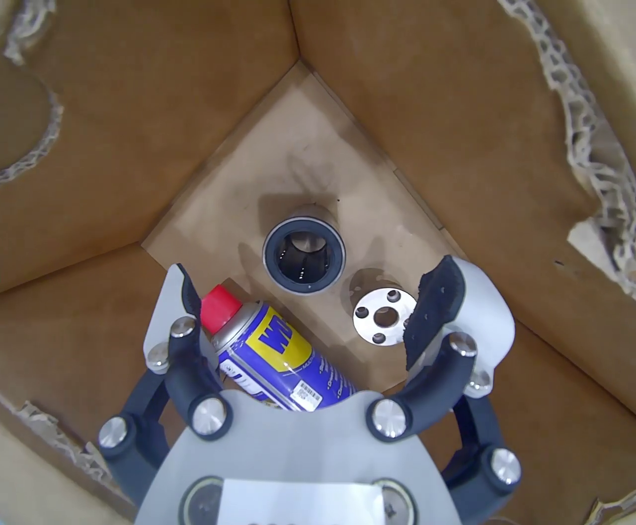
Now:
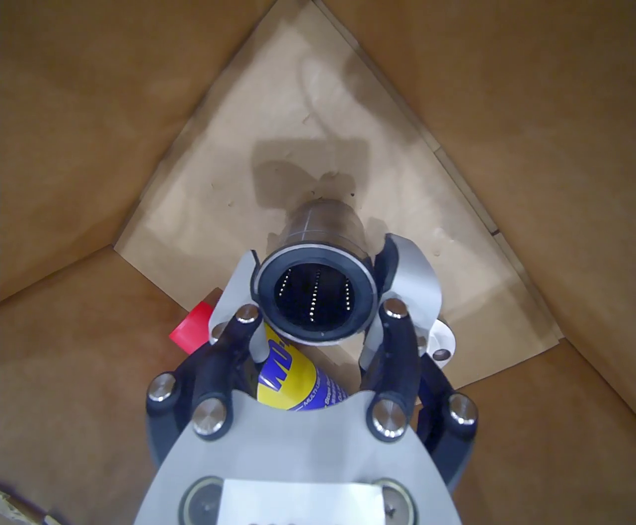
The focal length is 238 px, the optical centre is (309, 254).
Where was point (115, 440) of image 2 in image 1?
hidden
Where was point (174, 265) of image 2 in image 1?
[193, 259]
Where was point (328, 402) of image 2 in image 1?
[322, 371]
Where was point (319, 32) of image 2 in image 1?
[315, 93]
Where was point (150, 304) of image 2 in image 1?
hidden
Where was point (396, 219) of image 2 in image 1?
[369, 219]
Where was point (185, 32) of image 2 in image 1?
[235, 89]
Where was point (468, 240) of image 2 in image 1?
[422, 234]
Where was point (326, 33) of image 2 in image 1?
[320, 94]
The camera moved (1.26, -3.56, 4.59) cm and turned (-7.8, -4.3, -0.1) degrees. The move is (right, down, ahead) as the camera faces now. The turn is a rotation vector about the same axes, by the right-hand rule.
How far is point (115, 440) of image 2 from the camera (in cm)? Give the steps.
Same point in image 1: hidden, so can't triangulate
Depth ≈ 12.2 cm
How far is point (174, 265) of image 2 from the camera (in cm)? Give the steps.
Same point in image 1: (193, 259)
Lens distortion: small
Corrected for the turn = (193, 259) rotated by (7.8, 4.3, 0.1) degrees = (214, 227)
Disparity in x = 214 - 174 = 40 px
Pixels from centre = 214 - 309 = -95 px
Depth = (focal length * move right - pixels from centre * move ahead) / disparity = (238 * 1.26 - (-95) * 4.59) / 40 = (299.88 - (-436.05)) / 40 = 735.93 / 40 = 18.4 cm
